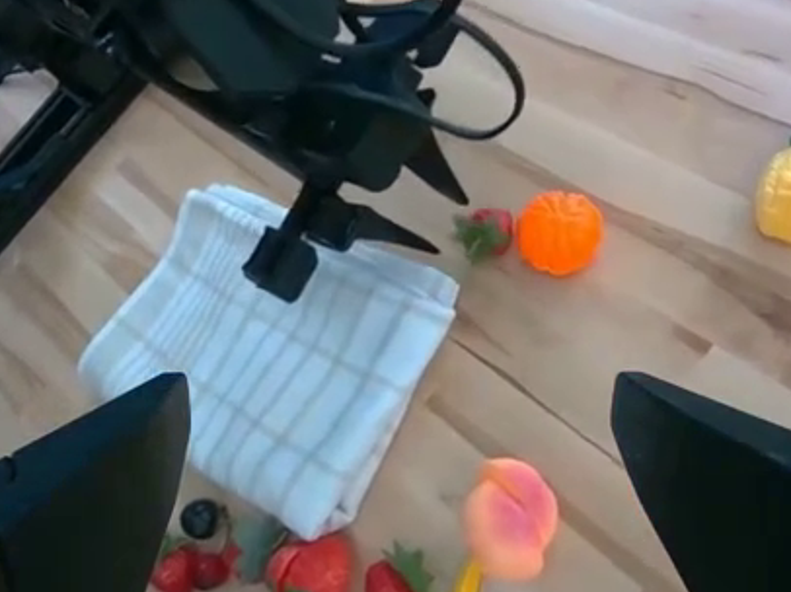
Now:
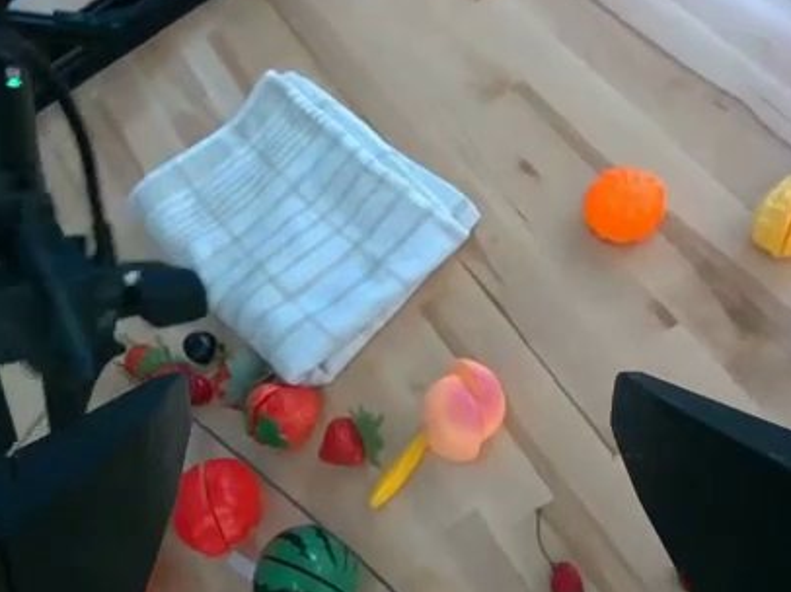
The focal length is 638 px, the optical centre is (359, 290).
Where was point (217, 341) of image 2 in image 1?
[216, 507]
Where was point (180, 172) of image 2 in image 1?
[126, 326]
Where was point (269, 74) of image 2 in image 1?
[191, 195]
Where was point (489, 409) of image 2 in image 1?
[539, 513]
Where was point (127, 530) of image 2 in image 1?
on the gripper
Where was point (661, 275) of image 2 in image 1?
[676, 296]
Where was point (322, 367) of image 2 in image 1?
[339, 507]
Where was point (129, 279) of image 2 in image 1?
hidden
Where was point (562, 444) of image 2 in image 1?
[631, 523]
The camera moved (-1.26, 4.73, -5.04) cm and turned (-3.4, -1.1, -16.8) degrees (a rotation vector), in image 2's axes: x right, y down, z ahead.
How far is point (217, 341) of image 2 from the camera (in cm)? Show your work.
Match in image 1: (216, 507)
Lens distortion: small
Corrected for the turn = (216, 507) rotated by (3.4, 1.1, 16.8) degrees = (181, 418)
Shift in y = 418 - 341 = 77 px
Pixels from centre = 418 - 290 = 128 px
Depth = (focal length * move down - pixels from centre * move ahead) / shift = (638 * 4.73 - 128 * (-5.04)) / 77 = (3017.74 - (-645.12)) / 77 = 3662.86 / 77 = 47.6 cm
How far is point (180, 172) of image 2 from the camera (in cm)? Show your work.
Match in image 1: (126, 326)
Lens distortion: small
Corrected for the turn = (126, 326) rotated by (3.4, 1.1, 16.8) degrees = (144, 222)
Shift in y = 222 - 172 = 50 px
Pixels from centre = 222 - 290 = -68 px
Depth = (focal length * move down - pixels from centre * move ahead) / shift = (638 * 4.73 - (-68) * (-5.04)) / 50 = (3017.74 - 342.72) / 50 = 2675.02 / 50 = 53.5 cm
